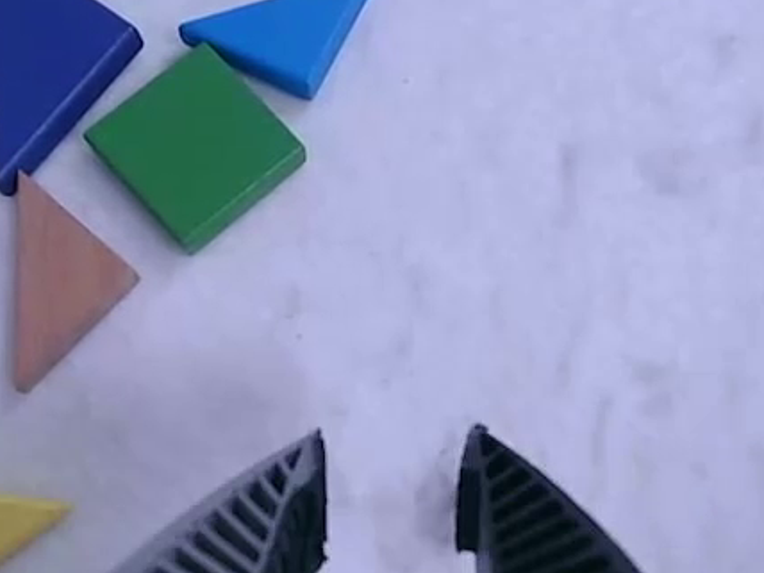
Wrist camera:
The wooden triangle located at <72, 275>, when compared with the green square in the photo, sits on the left.
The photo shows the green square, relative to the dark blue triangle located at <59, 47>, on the right.
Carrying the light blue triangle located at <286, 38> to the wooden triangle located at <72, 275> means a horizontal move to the left in the frame.
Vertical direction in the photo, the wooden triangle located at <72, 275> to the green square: up.
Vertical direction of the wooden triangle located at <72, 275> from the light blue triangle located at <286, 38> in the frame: down
